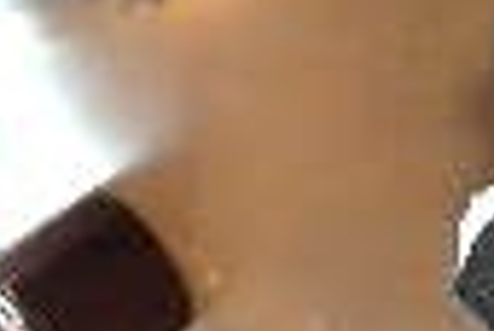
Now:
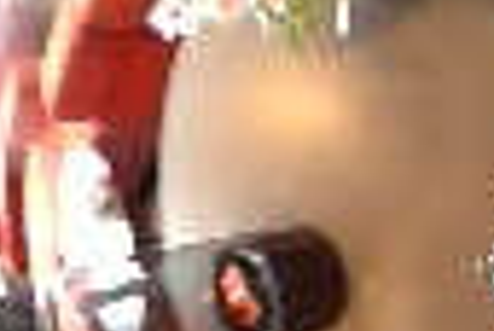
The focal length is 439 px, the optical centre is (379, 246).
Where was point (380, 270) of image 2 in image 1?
[206, 241]
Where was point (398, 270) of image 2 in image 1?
[228, 239]
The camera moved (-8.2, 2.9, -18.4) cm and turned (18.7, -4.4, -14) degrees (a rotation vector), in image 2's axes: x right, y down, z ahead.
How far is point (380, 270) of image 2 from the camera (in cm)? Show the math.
In image 1: (206, 241)
Lens distortion: too large to triangulate
Depth by eye: about 40.9 cm
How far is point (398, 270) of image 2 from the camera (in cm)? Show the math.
In image 1: (228, 239)
Lens distortion: small
Corrected for the turn = (228, 239) rotated by (-18.7, 4.4, 14) degrees = (249, 350)
Parallax in x = 249 - 398 = -149 px
Pixels from centre = 249 - 379 = -130 px
Depth = (focal length * move right - pixels from centre * move ahead) / parallax = (439 * (-8.2) - (-130) * (-18.4)) / (-149) = (-3599.8 - 2392) / (-149) = -5991.8 / (-149) = 40.2 cm
